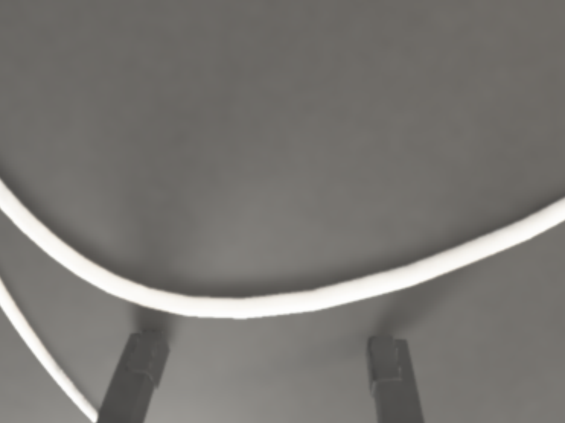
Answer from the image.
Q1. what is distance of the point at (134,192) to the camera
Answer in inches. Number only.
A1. 4.1

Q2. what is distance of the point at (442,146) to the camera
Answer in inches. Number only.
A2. 3.7

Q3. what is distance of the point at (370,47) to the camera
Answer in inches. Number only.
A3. 3.2

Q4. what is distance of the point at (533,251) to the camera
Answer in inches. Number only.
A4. 4.4

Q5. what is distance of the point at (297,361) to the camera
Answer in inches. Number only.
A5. 5.6

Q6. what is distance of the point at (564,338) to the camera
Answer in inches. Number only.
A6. 5.5

